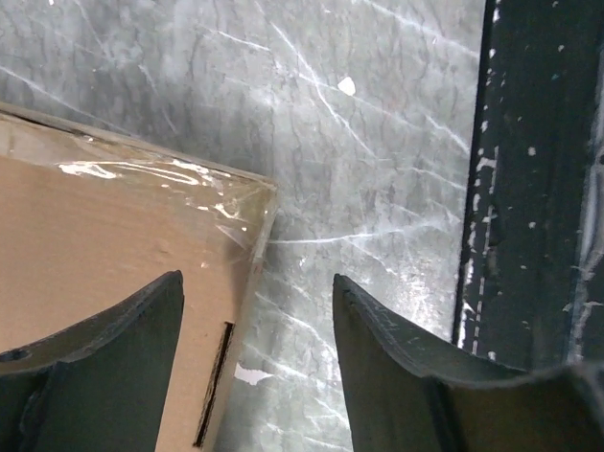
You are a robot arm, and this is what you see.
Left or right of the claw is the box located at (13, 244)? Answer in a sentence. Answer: In this image, the box located at (13, 244) sits on the gripper's left.
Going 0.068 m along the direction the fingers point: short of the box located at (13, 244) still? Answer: No
